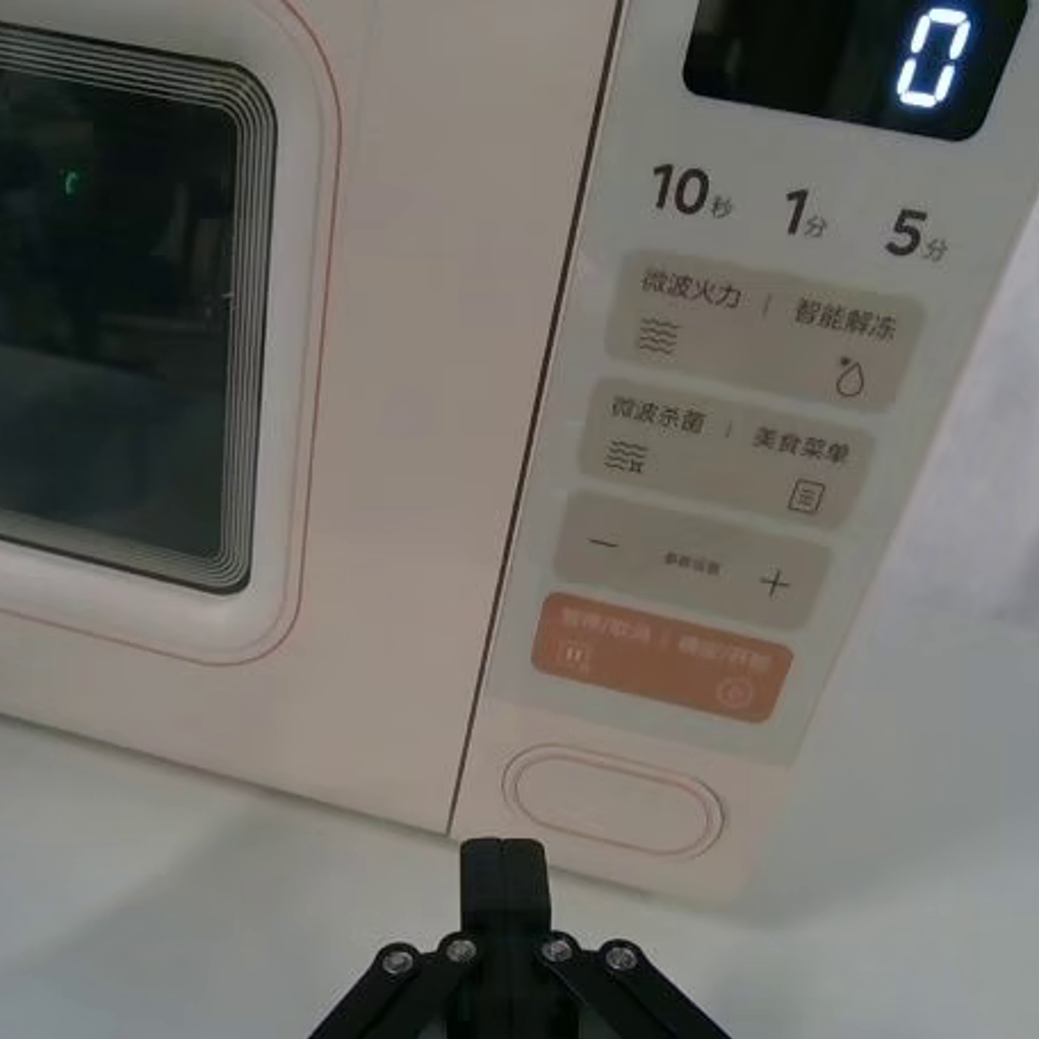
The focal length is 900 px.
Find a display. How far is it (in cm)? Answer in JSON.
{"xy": [851, 60], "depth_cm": 15.2}
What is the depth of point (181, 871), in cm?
24.1
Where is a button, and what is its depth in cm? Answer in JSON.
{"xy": [616, 803], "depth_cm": 23.3}
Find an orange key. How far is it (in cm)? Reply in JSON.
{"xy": [664, 657], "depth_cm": 21.1}
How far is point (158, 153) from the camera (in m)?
0.19
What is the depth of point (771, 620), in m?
0.20
